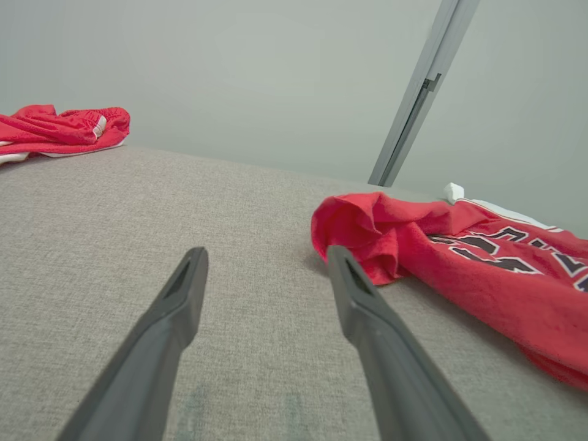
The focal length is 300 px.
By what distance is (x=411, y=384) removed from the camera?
5.9cm

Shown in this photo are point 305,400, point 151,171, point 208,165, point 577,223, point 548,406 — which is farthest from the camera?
point 577,223

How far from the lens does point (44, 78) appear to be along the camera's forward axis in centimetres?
56.1

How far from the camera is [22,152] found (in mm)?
277

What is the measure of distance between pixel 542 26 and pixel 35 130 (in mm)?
848

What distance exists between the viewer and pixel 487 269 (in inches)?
7.76

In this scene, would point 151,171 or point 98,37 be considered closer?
point 151,171

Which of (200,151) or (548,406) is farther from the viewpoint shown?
(200,151)

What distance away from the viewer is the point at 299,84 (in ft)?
2.02

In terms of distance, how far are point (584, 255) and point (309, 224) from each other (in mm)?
268

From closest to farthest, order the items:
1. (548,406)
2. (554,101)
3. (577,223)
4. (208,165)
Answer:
(548,406) < (208,165) < (554,101) < (577,223)

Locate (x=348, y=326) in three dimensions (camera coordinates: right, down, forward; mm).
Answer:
(15, 29, 82)

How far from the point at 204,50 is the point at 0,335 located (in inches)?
22.50

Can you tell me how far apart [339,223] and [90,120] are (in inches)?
12.80

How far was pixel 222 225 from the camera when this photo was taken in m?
0.26

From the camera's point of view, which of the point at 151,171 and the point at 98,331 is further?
the point at 151,171

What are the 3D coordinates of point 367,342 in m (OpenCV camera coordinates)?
(0.018, 0.029, 0.073)

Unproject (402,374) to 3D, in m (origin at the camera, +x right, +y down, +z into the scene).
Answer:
(0.022, 0.031, 0.061)

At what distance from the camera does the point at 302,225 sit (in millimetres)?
283

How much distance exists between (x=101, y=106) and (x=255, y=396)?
67.4cm

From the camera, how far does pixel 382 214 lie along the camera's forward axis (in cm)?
21.1

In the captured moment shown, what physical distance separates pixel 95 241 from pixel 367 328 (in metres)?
0.21

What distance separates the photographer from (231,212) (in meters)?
0.28
